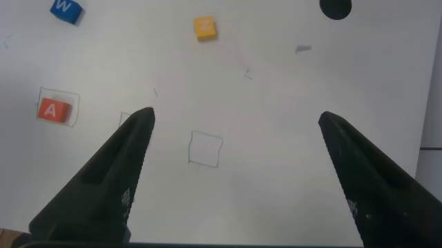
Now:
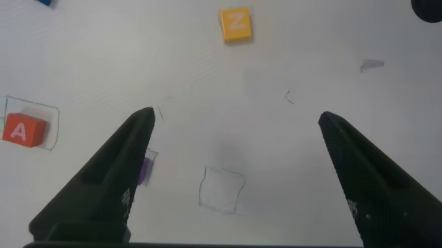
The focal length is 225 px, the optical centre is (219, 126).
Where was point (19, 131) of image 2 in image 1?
[50, 110]
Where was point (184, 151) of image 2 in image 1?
[174, 120]
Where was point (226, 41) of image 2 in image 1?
[199, 40]
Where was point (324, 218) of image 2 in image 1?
[289, 166]
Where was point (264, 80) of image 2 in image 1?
[229, 64]
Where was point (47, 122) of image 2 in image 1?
[70, 105]
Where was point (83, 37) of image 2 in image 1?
[98, 43]
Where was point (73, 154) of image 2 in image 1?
[89, 128]
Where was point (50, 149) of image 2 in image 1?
[71, 126]
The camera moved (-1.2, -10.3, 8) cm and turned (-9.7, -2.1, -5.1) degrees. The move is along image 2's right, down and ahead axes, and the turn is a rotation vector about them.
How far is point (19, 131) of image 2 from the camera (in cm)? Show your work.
Match in image 1: (50, 110)
Lens distortion: small
With the camera's turn undone = (50, 110) rotated by (9.7, 2.1, 5.1) degrees = (61, 57)
Disparity in y = 57 - 131 = -74 px
Pixels from centre = 57 - 126 = -69 px
Depth = (focal length × move down - pixels from centre × move ahead) / disparity = (225 × (-10.3) - (-69) × 8) / (-74) = (-2317.5 - (-552)) / (-74) = -1765.5 / (-74) = 23.9 cm
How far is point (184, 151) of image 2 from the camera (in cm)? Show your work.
Match in image 1: (174, 120)
Lens distortion: small
With the camera's turn undone = (174, 120) rotated by (9.7, 2.1, 5.1) degrees = (184, 78)
Disparity in y = 78 - 151 = -73 px
Pixels from centre = 78 - 126 = -48 px
Depth = (focal length × move down - pixels from centre × move ahead) / disparity = (225 × (-10.3) - (-48) × 8) / (-73) = (-2317.5 - (-384)) / (-73) = -1933.5 / (-73) = 26.5 cm
